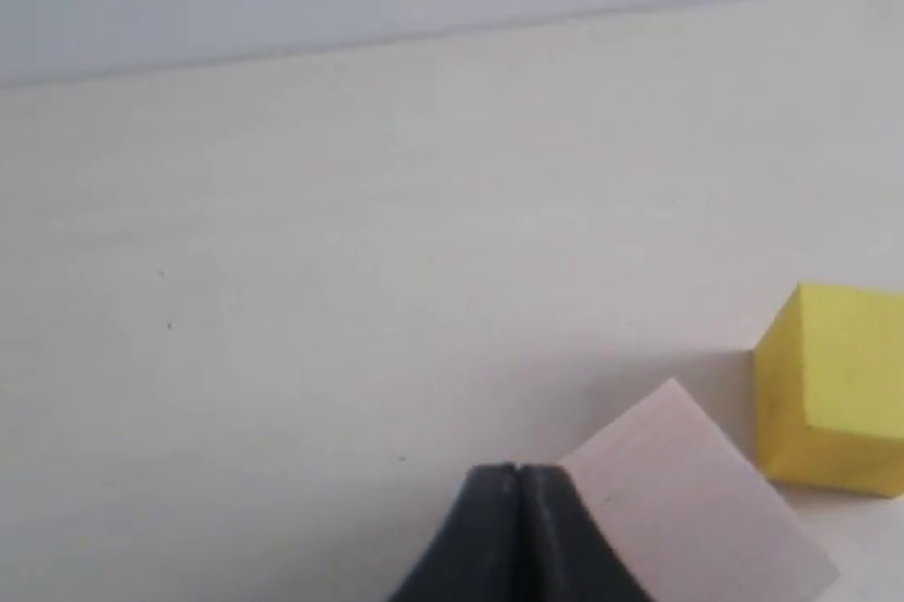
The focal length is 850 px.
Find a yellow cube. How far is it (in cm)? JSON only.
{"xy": [859, 367], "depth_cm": 31.1}
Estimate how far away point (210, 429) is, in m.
0.348
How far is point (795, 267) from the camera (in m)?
0.398
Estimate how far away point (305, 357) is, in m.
0.365
